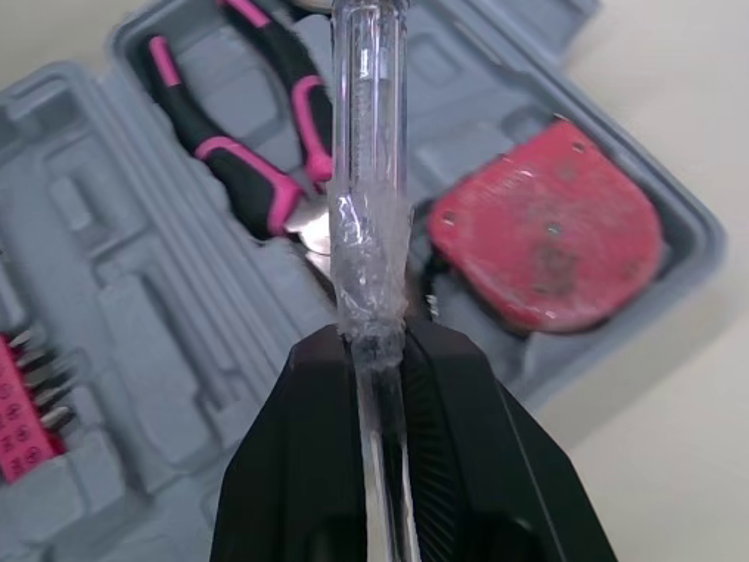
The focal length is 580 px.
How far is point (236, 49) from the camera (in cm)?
22.4
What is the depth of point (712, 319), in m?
0.173
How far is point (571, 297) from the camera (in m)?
0.158
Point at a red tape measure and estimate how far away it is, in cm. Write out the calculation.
Position in the image: (546, 248)
Opposite edges: (485, 165), (621, 308)
Apparent size = sqrt((621 - 485)^2 + (308 - 165)^2) = 197 px
Real size: about 5.8 cm
Distance from the camera = focal length * real size / apparent size = 580 * 5.8 / 197 = 17.1 cm
